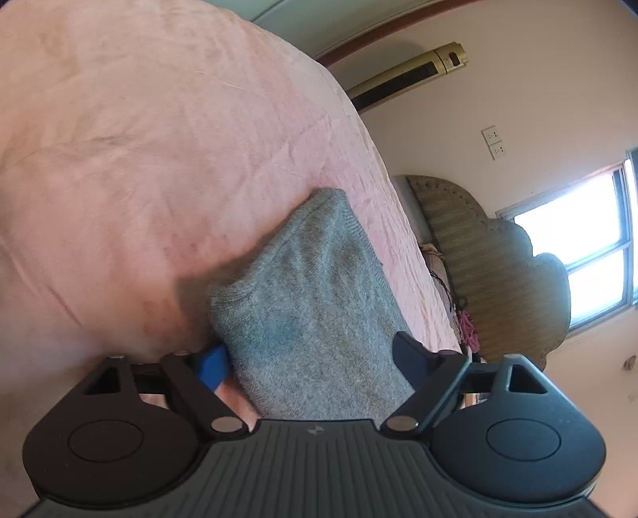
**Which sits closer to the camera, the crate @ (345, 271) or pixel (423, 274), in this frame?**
I don't see a crate.

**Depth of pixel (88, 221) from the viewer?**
0.099 metres

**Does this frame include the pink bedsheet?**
yes

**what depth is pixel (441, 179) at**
1.370 metres

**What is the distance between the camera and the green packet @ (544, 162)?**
I don't see any green packet in this image.

